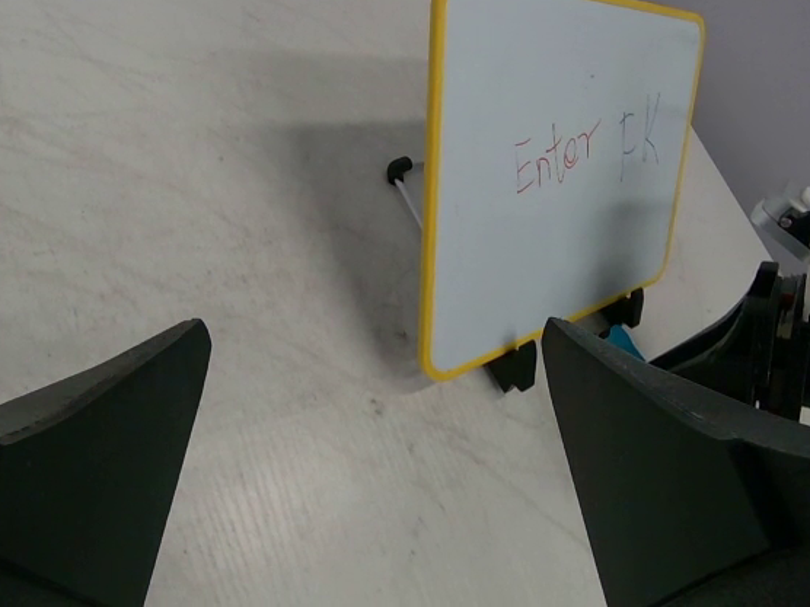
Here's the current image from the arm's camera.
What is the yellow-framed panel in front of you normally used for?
It is a whiteboard, normally used for writing or drawing with markers that can be wiped off.
need to line the fingers up with the thin prop leg @ 402,173, which way, left or right?
Right
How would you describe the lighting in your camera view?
The lighting is fairly dim and soft, with a shadow falling on the table behind the board.
How far forward along the tool axis does the thin prop leg @ 402,173 sit relative to the gripper's fingertips? Report lengths in mm. Roughly is fine.
219 mm
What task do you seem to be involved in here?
It seems to be a task of handling or writing on a small standing board, though the exact step isn't clear.
